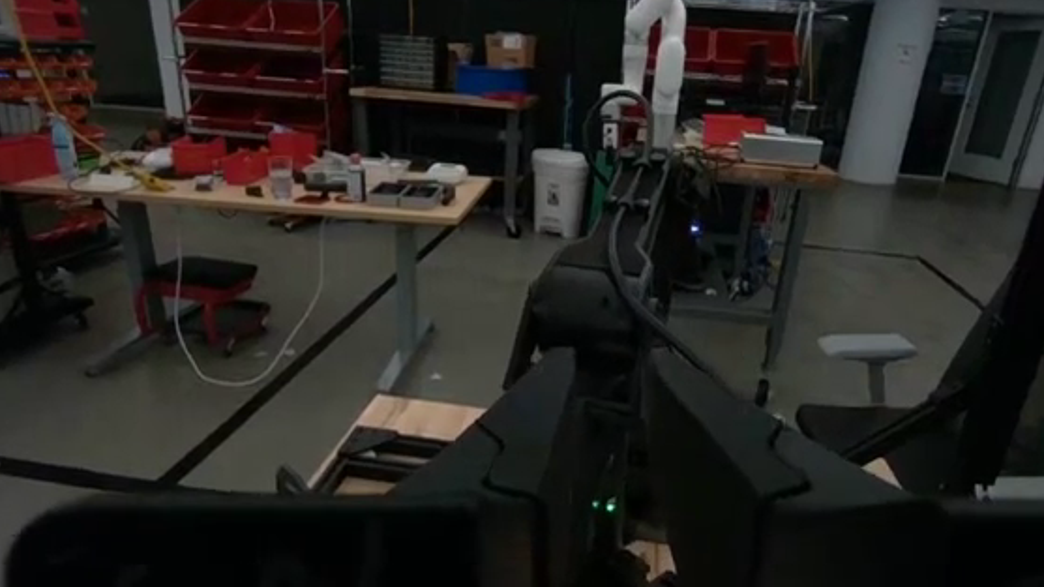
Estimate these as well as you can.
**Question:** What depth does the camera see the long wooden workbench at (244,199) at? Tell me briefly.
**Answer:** About 2.25 metres.

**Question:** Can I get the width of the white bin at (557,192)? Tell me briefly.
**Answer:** About 0.39 metres across.

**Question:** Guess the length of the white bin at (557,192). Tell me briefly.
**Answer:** I'd put the white bin at (557,192) at 0.67 metres.

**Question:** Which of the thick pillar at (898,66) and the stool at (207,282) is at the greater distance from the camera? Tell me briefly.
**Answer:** The farther one is the thick pillar.

